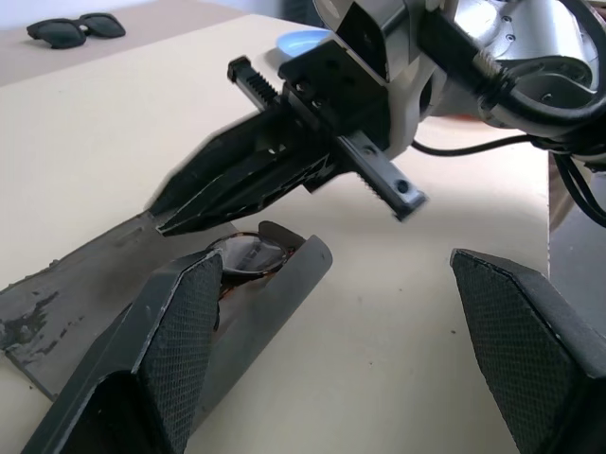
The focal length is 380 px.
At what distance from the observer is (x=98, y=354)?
0.061 m

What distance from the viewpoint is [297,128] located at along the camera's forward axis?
0.537 ft

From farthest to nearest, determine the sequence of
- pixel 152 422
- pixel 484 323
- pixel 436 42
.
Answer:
pixel 436 42 → pixel 484 323 → pixel 152 422

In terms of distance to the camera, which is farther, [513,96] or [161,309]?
[513,96]

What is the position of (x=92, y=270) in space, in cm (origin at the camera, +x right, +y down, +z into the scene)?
(-11.4, 2.3, 20.3)

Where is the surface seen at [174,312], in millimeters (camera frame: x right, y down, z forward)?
(-24, 16, 70)

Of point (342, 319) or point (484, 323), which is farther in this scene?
point (342, 319)

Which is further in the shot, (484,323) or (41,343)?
(41,343)

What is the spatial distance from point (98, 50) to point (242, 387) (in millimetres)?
563

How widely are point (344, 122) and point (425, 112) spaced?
0.165 ft

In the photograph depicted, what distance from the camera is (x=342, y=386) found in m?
0.197

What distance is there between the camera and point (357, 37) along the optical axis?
0.390 ft

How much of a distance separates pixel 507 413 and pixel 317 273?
0.167m

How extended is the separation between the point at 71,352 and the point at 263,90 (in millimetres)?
164

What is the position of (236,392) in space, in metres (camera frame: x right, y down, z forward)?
(-0.033, 0.082, 0.187)

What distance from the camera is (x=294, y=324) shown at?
22.2 centimetres

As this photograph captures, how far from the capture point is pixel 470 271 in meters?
0.094

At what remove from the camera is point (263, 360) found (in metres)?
0.203

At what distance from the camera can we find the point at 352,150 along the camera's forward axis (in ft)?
0.488

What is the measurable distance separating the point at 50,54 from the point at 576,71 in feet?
2.002

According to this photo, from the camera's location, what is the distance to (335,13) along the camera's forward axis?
0.118 m

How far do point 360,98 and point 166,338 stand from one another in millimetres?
122

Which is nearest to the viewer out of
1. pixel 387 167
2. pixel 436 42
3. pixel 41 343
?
pixel 436 42
